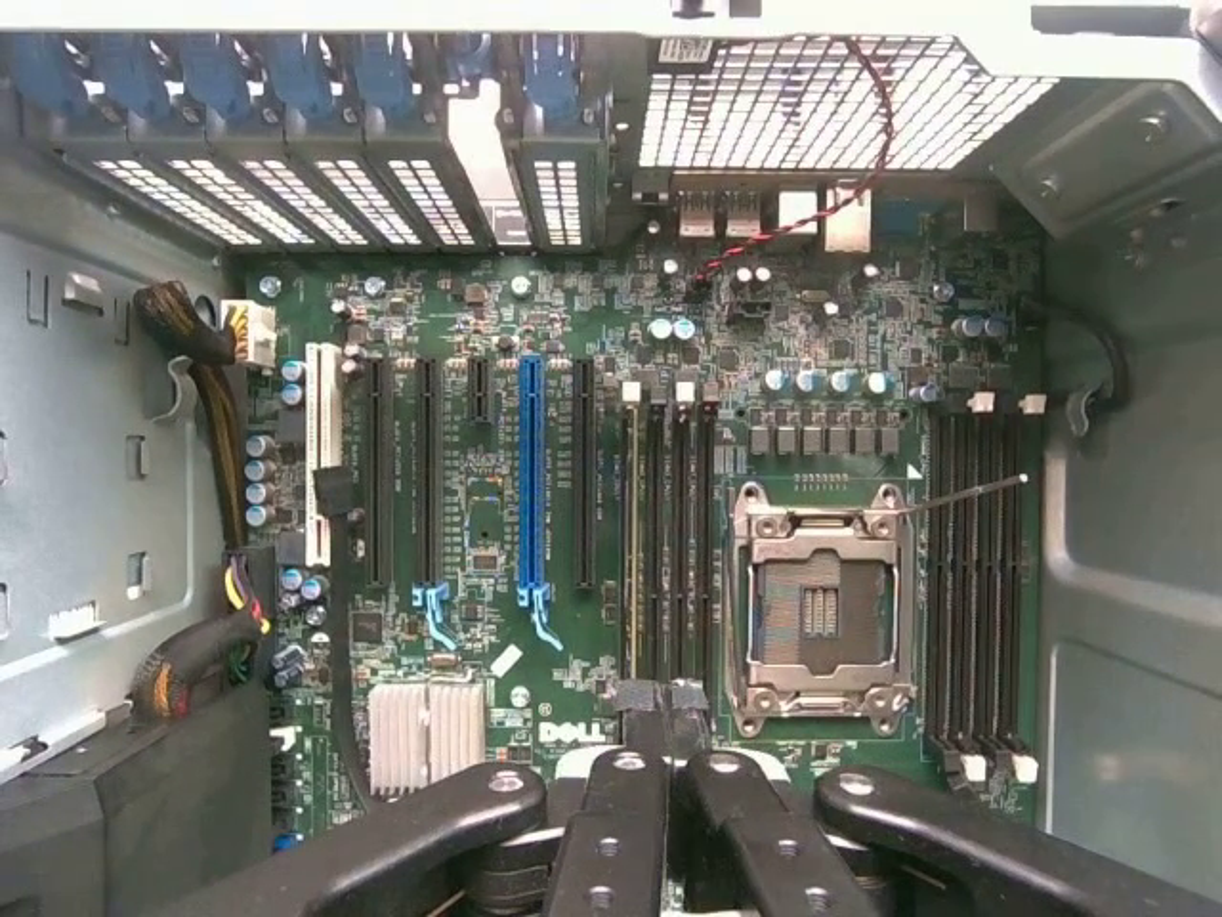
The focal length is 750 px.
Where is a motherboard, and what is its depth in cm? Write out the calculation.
Pixel: (625, 472)
Endpoints: (253, 531), (1037, 512)
Size in the image = sqrt((1037 - 253)^2 + (531 - 512)^2) = 784 px
True size: about 31.9 cm
Distance = focal length * true size / size in the image = 750 * 31.9 / 784 = 30.5 cm
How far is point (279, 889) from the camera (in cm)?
7.6
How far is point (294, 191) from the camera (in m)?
0.231
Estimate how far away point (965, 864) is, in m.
0.087
